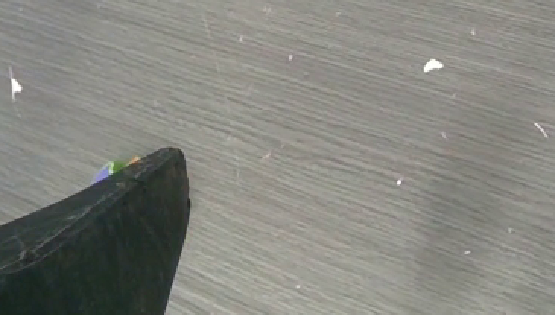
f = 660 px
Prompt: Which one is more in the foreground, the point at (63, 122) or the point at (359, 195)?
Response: the point at (359, 195)

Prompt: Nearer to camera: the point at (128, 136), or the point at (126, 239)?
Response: the point at (126, 239)

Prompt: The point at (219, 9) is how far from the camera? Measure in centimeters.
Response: about 39.7 centimetres

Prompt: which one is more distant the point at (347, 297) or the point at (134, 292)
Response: the point at (347, 297)

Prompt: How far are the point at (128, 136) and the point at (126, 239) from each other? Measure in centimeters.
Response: about 30.3 centimetres

